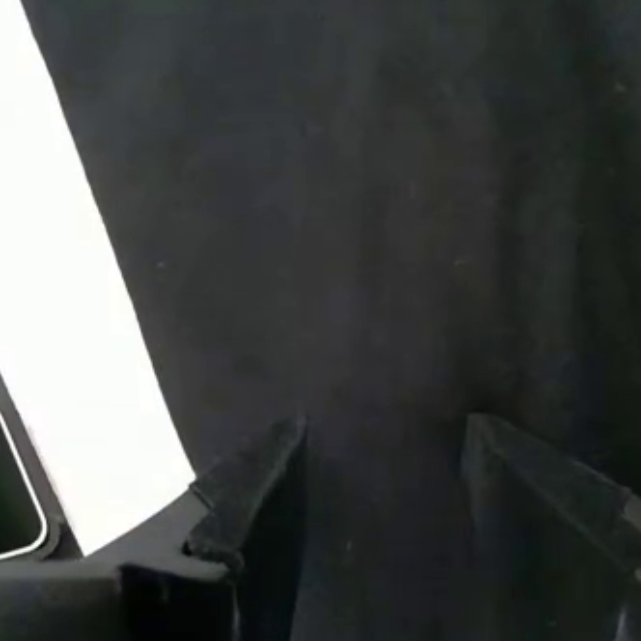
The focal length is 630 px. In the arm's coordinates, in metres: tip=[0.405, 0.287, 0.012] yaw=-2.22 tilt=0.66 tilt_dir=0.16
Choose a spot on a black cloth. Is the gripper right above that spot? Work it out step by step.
Black cloth: pixel (541, 203)
Where the gripper would land: (413, 433)
Offset right in the picture: about 0.024 m
Offset up in the picture: about 0.042 m
Picture right, in the arm's axes = (cos(yaw), sin(yaw)) = (cos(-2.22), sin(-2.22)) = (-0.605, -0.797)
Picture up, in the arm's axes = (-sin(yaw), cos(yaw)) = (0.797, -0.605)
Move = offset right * picture right + offset up * picture up = 0.024 * (-0.605, -0.797) + 0.042 * (0.797, -0.605) = (0.019, -0.045) m
Goal = tip + move = (0.405, 0.287) + (0.019, -0.045) = (0.424, 0.242) m
Length of the move = sqrt(0.019^2 + (-0.045)^2) = 0.049 m
Lined up (within 0.02 m)? 0.049 >= 0.02, so no
